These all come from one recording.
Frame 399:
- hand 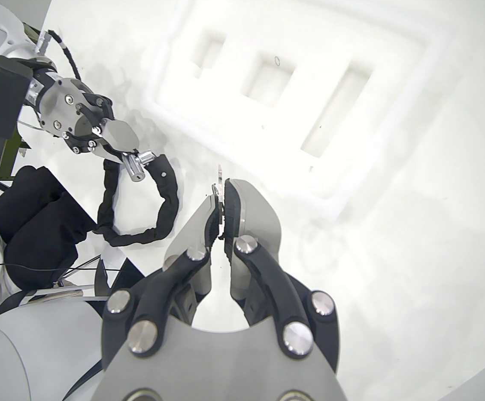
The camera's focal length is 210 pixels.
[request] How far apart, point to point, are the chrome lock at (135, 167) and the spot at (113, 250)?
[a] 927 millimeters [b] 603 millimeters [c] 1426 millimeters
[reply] [b] 603 millimeters
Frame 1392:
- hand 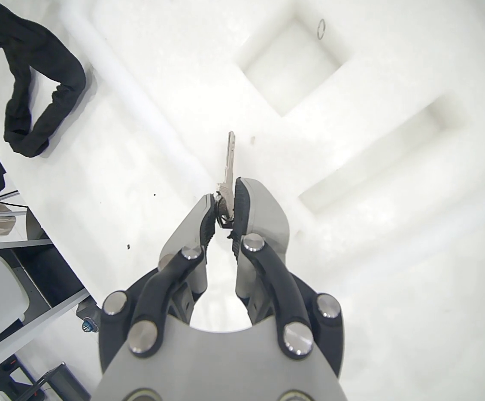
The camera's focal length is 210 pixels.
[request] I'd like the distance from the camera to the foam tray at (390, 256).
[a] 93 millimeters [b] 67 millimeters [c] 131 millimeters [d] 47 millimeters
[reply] [c] 131 millimeters
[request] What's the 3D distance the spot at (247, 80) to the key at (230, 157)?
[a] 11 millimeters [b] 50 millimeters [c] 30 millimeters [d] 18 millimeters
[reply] [b] 50 millimeters
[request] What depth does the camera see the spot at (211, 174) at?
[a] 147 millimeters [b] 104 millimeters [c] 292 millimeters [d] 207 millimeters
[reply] [a] 147 millimeters
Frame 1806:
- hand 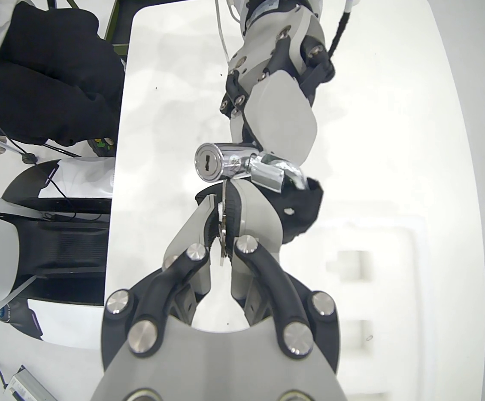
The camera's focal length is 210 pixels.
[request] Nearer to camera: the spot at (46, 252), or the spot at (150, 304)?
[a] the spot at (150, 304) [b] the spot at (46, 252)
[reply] [a] the spot at (150, 304)
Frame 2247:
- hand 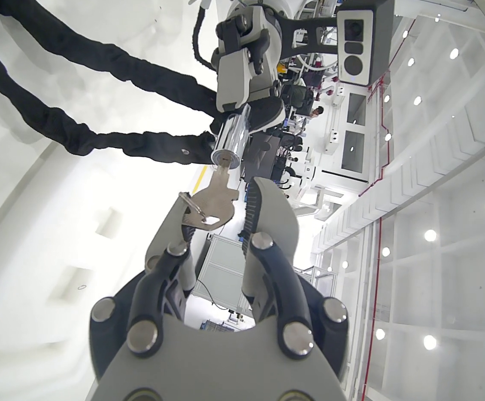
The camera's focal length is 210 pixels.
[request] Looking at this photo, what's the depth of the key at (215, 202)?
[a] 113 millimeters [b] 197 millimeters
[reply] [a] 113 millimeters
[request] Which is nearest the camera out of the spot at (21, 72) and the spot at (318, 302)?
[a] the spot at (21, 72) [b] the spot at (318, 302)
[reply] [b] the spot at (318, 302)
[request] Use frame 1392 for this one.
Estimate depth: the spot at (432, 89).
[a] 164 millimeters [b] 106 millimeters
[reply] [b] 106 millimeters
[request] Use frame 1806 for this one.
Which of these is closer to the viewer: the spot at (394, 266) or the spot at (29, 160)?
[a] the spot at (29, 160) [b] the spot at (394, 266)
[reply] [b] the spot at (394, 266)
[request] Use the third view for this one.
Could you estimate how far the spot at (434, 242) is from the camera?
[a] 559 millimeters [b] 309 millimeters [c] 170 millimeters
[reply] [b] 309 millimeters
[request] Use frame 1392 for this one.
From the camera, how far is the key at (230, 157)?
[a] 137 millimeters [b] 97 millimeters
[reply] [a] 137 millimeters
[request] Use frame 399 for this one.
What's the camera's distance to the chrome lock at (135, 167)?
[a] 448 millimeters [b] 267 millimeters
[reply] [b] 267 millimeters
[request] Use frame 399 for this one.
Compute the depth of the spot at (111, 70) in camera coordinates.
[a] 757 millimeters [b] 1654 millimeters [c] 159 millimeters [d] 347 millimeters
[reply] [d] 347 millimeters
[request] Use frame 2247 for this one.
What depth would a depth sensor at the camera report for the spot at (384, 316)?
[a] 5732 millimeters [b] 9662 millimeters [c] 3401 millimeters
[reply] [c] 3401 millimeters
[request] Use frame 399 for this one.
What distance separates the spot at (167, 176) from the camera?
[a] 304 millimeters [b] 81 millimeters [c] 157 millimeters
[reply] [a] 304 millimeters
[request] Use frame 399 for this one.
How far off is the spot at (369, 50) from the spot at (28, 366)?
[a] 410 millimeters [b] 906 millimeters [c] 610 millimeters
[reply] [c] 610 millimeters
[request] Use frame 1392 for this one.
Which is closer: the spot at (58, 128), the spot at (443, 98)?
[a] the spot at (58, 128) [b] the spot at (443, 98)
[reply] [b] the spot at (443, 98)
